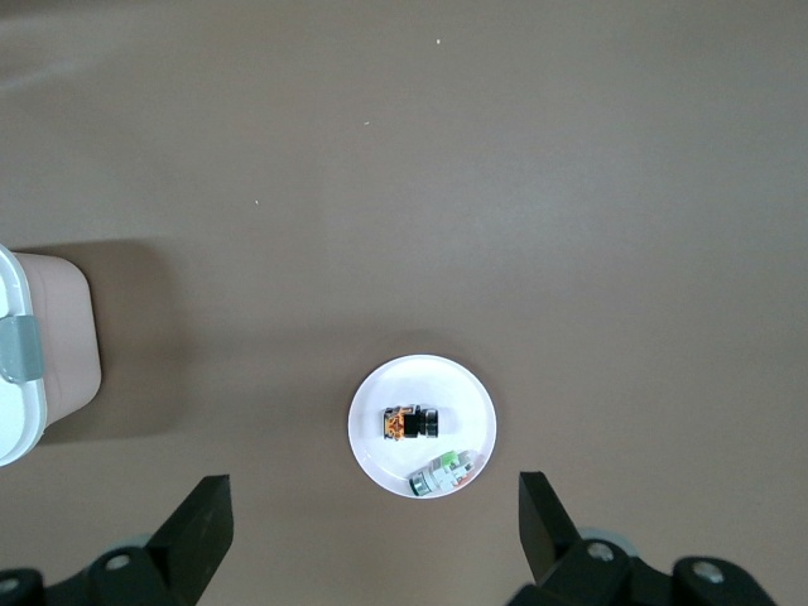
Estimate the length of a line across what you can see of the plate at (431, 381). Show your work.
Physical size ≈ 18.4 cm
Opposite edges: (349, 427), (495, 427)
Size in the image = 495 − 349 = 146 px
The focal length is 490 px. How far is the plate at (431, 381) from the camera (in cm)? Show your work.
Distance = focal length × physical size ÷ size in the image = 490 × 18.4 ÷ 146 = 61.8 cm
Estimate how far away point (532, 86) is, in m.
0.58
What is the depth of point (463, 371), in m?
0.61
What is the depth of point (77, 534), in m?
0.65
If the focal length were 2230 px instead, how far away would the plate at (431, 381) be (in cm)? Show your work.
Distance = focal length × physical size ÷ size in the image = 2230 × 18.4 ÷ 146 = 281.0 cm
